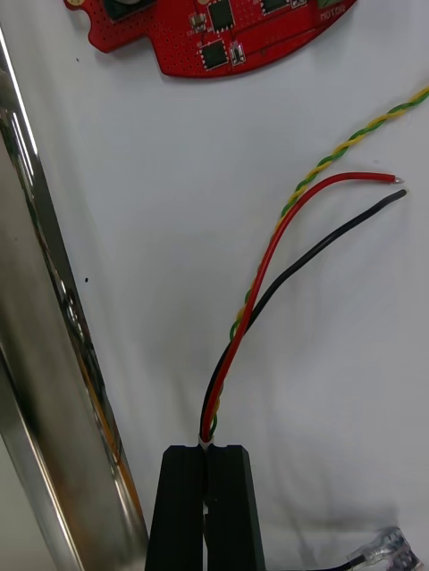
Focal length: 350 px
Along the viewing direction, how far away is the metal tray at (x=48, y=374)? 0.112 m
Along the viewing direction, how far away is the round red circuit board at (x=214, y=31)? 0.091 m
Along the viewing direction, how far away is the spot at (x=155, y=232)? 0.112 m
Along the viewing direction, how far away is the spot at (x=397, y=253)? 0.104 m
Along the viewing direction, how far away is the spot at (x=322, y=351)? 0.116 m
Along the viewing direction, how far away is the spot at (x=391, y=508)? 0.130 m
